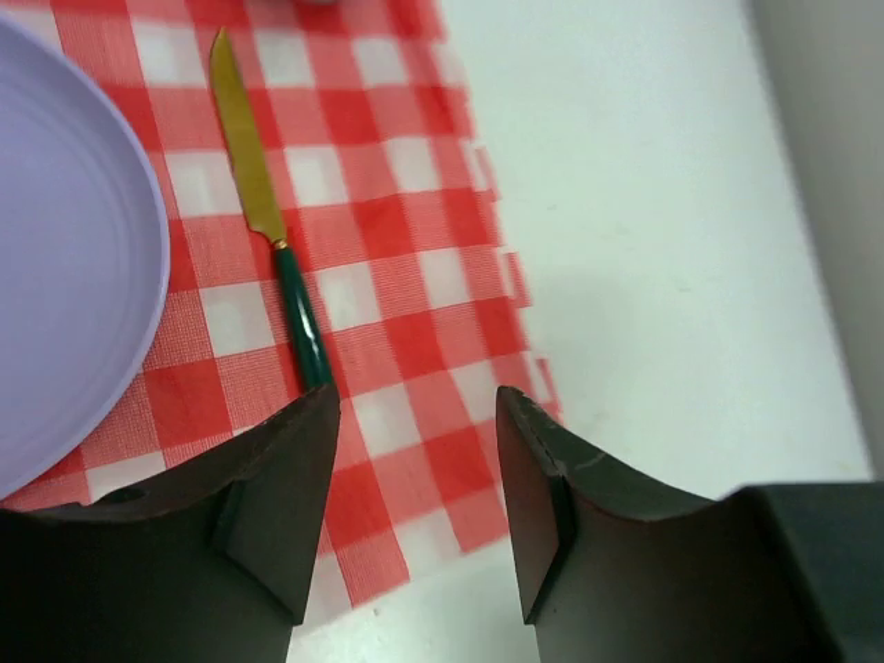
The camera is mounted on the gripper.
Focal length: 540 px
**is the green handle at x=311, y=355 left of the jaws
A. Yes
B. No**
A.

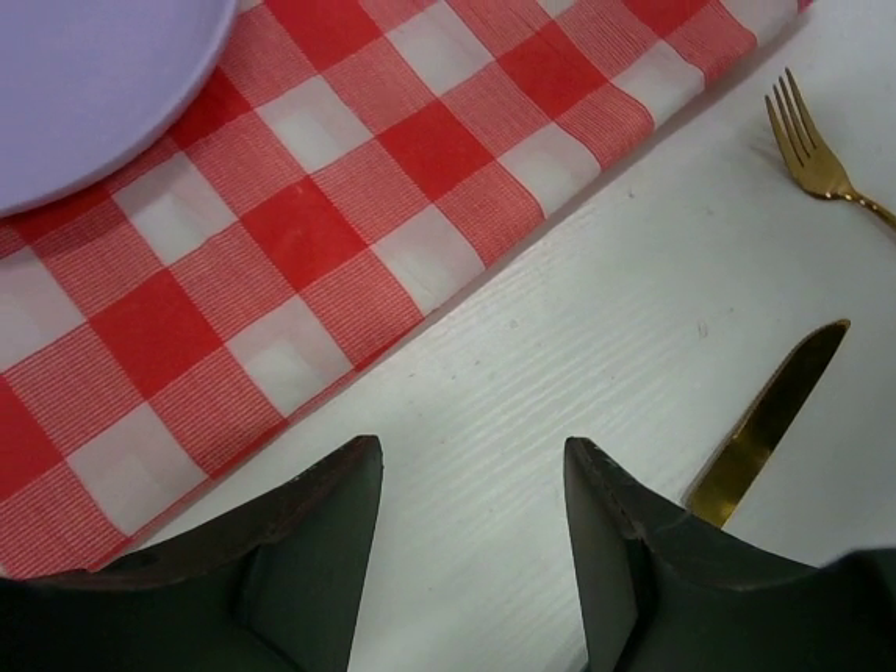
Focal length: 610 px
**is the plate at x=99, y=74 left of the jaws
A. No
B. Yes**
B.

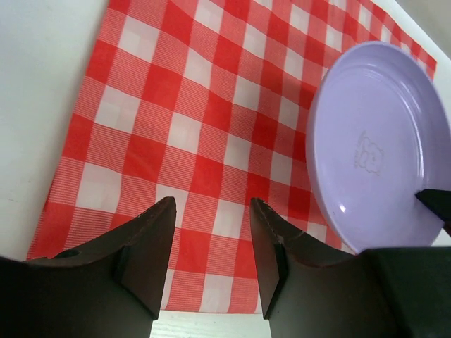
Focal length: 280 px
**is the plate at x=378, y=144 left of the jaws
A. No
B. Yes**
A.

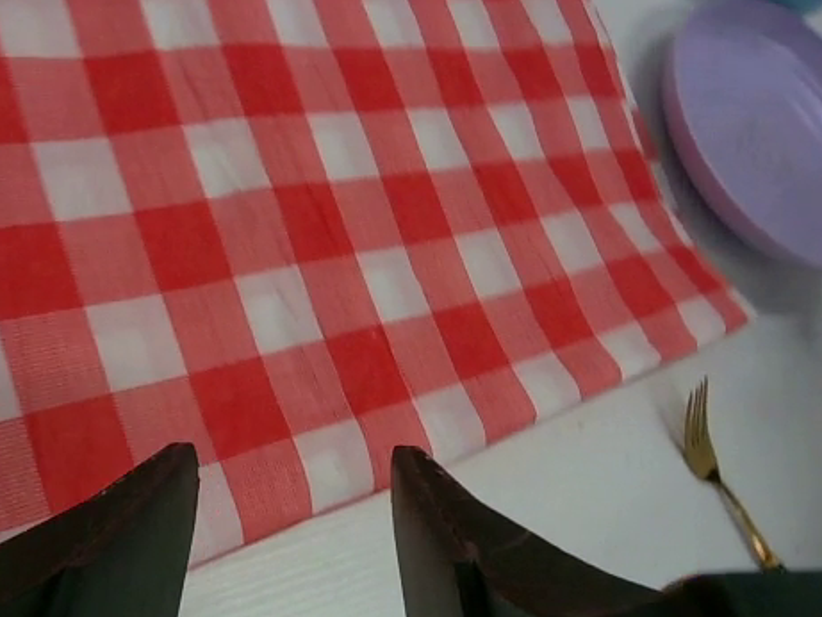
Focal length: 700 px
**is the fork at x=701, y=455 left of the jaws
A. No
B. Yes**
A.

